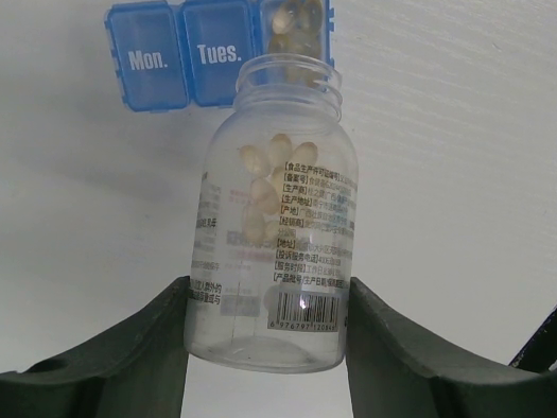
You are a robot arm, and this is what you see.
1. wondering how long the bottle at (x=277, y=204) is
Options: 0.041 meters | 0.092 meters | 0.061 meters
0.092 meters
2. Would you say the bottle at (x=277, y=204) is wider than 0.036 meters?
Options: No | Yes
Yes
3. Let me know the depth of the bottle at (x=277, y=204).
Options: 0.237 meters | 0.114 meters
0.114 meters
